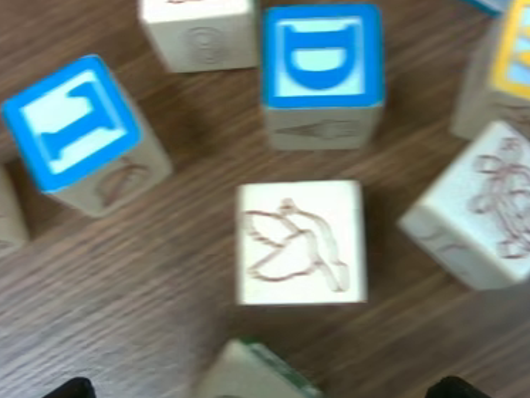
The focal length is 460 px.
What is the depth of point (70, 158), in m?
0.121
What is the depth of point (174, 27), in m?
0.129
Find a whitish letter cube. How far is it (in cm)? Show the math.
Position in the image: (95, 158)
Opposite edges: (47, 78), (123, 204)
Span in pixels = sqrt((123 - 47)**2 + (204 - 78)**2) = 147 px
Real span ~ 4.1 cm
Depth = focal length * real span / span in pixels = 460 * 4.1 / 147 = 12.8 cm
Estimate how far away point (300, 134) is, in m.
0.134
